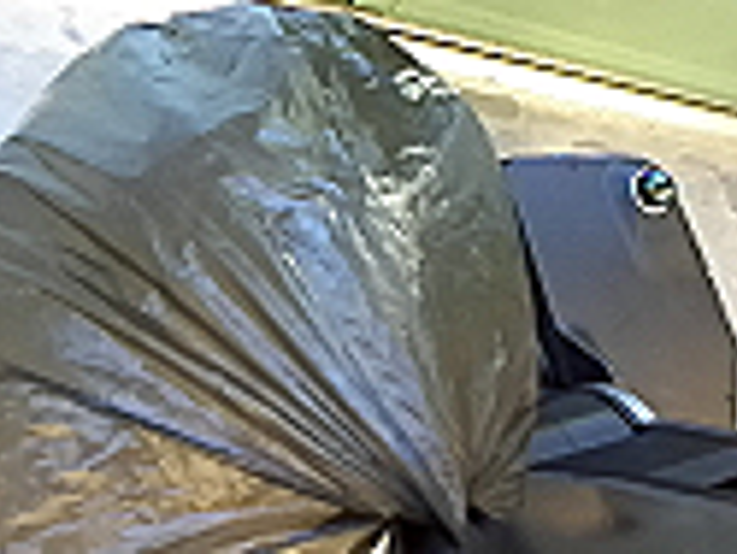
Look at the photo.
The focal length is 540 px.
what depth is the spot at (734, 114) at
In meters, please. 1.19 m.
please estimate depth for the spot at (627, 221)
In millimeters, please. 615 mm.
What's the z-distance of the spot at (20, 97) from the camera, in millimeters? 691 mm.
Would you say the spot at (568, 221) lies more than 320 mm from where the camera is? Yes.
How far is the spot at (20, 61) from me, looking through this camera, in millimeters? 702 mm.
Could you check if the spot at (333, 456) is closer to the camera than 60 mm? No.
